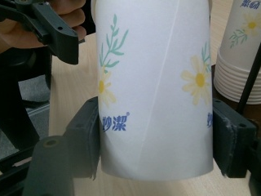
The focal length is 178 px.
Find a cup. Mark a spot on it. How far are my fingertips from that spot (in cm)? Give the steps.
Where the fingertips would meet: pixel (151, 108), depth: about 11.2 cm
Cup: pixel (154, 89), depth: about 5.9 cm
Forward = object depth - fingertip depth = 5.9 - 11.2 = -5.3 cm
Right of the fingertips: about -0.3 cm
Down from the fingertips: about -0.9 cm
Straight-line distance = sqrt(forward^2 + right^2 + down^2) = sqrt((-5.3)^2 + (-0.3)^2 + (-0.9)^2) = 5.4 cm
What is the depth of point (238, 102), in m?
0.201
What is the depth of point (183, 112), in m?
0.061
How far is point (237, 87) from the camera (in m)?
0.189
